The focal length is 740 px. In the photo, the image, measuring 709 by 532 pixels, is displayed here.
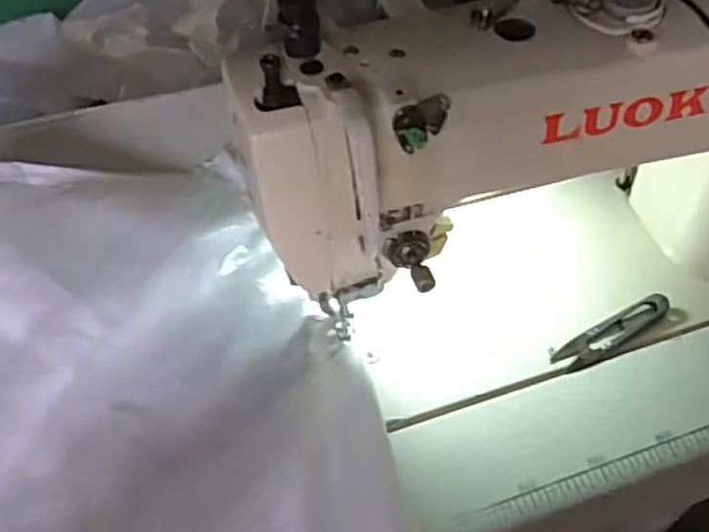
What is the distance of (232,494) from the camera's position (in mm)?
444

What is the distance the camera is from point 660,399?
486 millimetres

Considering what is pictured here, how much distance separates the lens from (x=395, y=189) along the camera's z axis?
0.389 m

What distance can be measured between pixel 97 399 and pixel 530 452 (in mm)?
284

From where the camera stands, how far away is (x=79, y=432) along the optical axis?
1.579 feet

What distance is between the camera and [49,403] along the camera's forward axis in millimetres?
491

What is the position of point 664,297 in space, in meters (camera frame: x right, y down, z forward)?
(0.235, 0.025, 0.532)

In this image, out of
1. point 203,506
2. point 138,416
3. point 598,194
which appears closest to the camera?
point 203,506

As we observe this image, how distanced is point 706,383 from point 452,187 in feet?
0.823

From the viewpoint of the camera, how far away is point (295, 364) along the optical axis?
50.6cm

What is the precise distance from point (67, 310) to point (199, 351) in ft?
0.295

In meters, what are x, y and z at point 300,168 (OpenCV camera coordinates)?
(-0.024, -0.045, 0.372)

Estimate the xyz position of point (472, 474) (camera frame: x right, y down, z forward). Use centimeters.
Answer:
(7.8, 13.6, 45.9)

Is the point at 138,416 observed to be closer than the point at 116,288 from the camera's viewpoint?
Yes

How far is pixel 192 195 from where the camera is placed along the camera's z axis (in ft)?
1.957

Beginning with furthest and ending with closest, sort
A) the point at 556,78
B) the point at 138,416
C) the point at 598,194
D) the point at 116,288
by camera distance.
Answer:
the point at 598,194 > the point at 116,288 > the point at 138,416 > the point at 556,78

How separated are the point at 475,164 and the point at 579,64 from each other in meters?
0.073

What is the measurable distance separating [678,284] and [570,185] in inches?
4.94

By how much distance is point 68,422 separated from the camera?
0.487 meters

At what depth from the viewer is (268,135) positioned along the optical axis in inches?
14.19

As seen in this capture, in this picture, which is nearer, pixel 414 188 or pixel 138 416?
pixel 414 188

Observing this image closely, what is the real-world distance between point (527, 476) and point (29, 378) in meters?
0.325
